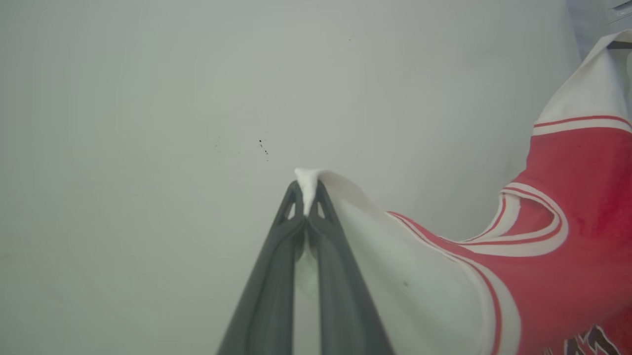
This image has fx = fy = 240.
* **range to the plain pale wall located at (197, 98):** 51 centimeters
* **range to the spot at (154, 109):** 49 centimeters
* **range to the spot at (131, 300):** 48 centimeters
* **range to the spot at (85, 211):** 46 centimeters
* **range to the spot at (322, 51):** 56 centimeters
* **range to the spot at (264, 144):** 54 centimeters
